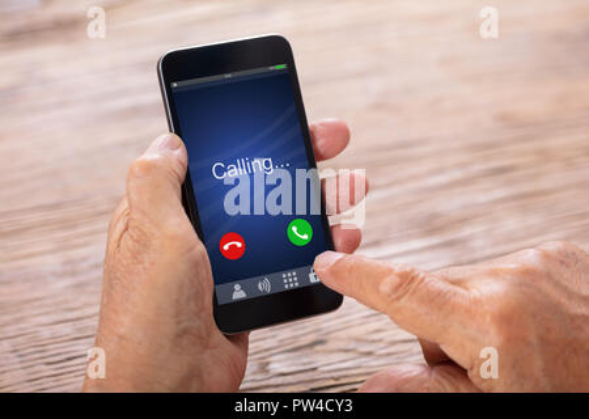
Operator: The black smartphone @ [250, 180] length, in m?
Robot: ~0.13 m.
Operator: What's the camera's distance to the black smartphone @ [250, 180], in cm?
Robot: ~45 cm.
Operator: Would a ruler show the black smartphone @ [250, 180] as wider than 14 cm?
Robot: No.
